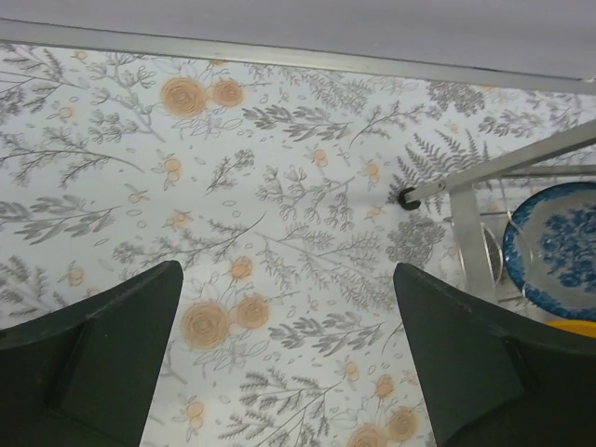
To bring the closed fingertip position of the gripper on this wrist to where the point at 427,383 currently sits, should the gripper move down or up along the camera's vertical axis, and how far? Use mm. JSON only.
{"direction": "down", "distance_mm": 32}

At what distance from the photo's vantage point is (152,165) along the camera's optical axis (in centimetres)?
31.1

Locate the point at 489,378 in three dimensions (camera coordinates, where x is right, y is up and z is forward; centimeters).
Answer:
(4.4, -3.3, 7.9)

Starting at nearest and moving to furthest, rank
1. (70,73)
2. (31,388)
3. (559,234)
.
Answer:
(31,388) → (70,73) → (559,234)

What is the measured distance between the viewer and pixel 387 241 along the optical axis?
1.193ft

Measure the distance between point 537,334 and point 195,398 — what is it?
273 millimetres

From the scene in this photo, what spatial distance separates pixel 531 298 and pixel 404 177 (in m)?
0.16

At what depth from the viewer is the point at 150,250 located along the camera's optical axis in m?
0.30

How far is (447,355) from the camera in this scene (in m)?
0.10

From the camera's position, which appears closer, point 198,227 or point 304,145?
point 198,227

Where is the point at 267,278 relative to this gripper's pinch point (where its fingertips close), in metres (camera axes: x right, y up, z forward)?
(-0.019, -0.028, 0.173)

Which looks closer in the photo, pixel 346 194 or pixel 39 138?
pixel 39 138

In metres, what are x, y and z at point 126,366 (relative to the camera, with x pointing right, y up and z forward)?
(-0.046, -0.039, 0.102)

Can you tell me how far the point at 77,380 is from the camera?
8.0cm

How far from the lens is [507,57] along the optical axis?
1.388 ft

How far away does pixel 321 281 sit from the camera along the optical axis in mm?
337

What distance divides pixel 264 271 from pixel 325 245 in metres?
0.06

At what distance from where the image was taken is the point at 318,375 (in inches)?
12.64

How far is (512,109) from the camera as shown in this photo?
1.459 feet

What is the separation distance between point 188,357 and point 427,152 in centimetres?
31.5

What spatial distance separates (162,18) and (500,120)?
1.276 feet

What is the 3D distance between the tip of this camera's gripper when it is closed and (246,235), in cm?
17.9

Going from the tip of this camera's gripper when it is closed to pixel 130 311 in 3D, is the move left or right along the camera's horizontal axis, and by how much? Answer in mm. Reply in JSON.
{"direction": "left", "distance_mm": 45}

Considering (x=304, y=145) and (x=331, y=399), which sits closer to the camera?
(x=331, y=399)

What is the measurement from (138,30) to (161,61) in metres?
0.04

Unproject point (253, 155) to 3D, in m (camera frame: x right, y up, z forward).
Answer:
(-0.034, 0.066, 0.338)

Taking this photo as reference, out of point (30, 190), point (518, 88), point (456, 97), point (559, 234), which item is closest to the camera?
point (30, 190)
